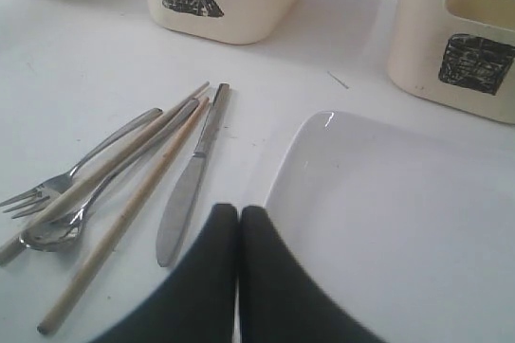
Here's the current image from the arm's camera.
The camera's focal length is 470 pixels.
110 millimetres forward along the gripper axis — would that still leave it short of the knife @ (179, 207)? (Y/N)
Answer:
Y
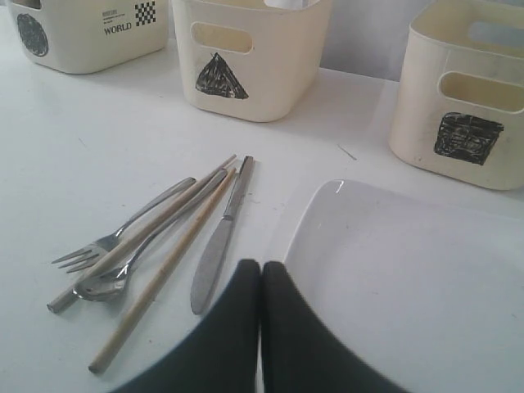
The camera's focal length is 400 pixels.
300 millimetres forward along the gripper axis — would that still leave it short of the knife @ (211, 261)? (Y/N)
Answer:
N
